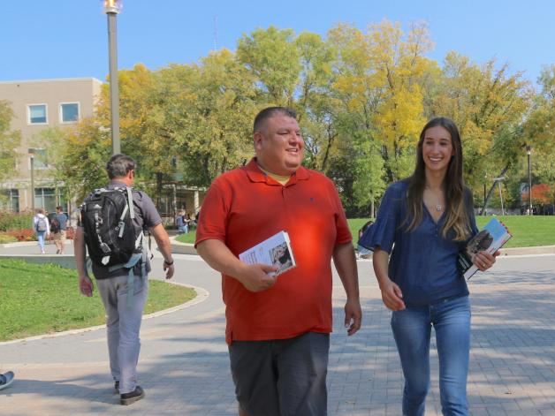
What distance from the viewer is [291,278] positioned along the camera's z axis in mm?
2869

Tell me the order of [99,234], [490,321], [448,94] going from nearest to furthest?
[99,234] → [490,321] → [448,94]

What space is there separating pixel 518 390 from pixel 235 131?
34954 millimetres

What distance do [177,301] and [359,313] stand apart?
7931 millimetres

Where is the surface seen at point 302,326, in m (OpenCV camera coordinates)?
(0.11, 0.51, 2.88)

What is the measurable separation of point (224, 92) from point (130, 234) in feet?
119

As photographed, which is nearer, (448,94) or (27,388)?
(27,388)

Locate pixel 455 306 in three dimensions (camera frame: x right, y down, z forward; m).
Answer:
(0.89, 0.49, 3.26)

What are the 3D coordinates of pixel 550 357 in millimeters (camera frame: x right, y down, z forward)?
(2441, 1344, 5776)

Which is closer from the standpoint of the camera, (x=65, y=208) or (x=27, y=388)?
(x=27, y=388)

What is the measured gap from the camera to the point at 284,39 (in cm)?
4367

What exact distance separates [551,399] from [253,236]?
2.87 meters

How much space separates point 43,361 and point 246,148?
32.7 meters

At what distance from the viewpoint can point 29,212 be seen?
4134 cm

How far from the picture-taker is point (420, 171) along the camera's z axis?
3436 mm

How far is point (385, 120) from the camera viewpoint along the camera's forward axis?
35.1 m

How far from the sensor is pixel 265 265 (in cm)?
270

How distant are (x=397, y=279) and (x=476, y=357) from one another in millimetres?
3091

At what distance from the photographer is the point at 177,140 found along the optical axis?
3825 centimetres

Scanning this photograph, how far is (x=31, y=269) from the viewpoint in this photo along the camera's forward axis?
15951 millimetres

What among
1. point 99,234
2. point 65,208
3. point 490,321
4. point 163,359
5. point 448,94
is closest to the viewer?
point 99,234

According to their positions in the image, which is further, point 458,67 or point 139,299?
point 458,67

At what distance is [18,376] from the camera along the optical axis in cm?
606
